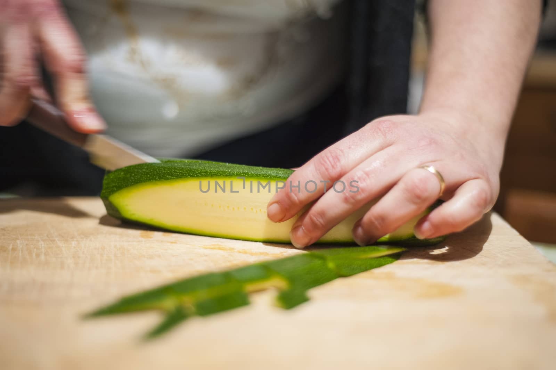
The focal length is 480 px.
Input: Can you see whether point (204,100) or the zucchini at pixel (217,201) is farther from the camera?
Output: point (204,100)
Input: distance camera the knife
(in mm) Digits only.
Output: 274
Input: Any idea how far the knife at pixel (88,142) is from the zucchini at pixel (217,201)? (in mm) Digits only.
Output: 88
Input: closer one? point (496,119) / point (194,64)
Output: point (496,119)
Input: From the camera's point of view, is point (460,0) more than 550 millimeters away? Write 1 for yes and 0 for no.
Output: 0
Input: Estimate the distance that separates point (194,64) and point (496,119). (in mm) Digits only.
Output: 192
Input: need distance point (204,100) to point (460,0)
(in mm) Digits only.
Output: 175
